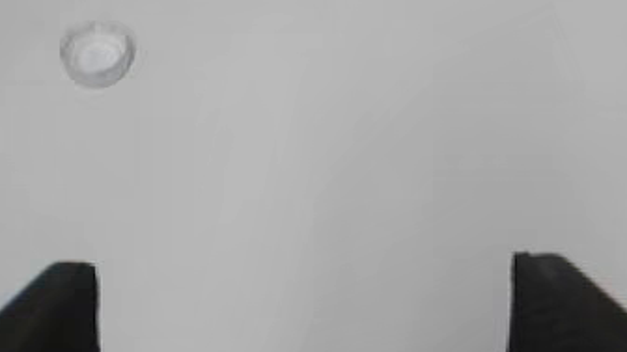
width of the cap? Answer in cm. No need to be exact.

About 3 centimetres across.

